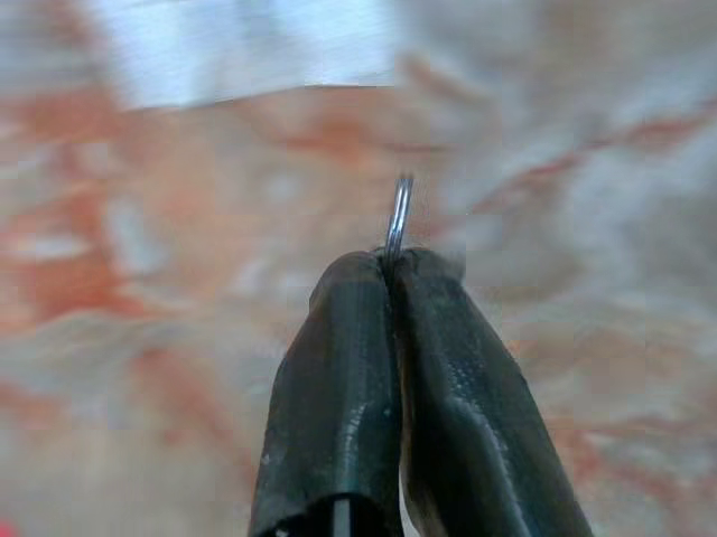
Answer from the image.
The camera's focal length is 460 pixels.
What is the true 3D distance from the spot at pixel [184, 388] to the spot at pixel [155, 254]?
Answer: Measured point to point, the spot at pixel [184, 388] and the spot at pixel [155, 254] are 7.0 centimeters apart.
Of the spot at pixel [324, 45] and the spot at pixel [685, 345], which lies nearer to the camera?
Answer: Of the spot at pixel [685, 345] and the spot at pixel [324, 45], the one nearer the lens is the spot at pixel [324, 45].
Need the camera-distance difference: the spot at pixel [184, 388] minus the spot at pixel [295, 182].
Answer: Measured from the camera, the spot at pixel [184, 388] sits behind the spot at pixel [295, 182] by 3.5 centimeters.
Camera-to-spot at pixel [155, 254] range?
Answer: From the lens, the spot at pixel [155, 254] is about 17.9 centimeters away.
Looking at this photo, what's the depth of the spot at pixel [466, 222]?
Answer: The distance between the lens and the spot at pixel [466, 222] is 19.8 centimeters.
